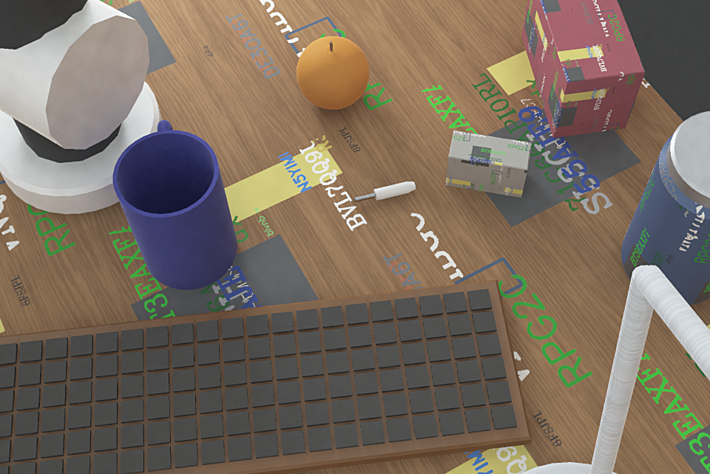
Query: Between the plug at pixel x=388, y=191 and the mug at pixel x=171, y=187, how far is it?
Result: 17.7 cm.
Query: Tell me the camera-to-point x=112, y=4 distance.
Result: 93.7 cm.
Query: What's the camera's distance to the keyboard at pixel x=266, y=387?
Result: 71.6 cm.
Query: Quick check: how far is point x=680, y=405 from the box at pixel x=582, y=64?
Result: 27.8 cm.
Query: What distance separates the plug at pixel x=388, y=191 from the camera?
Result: 81.1 cm.
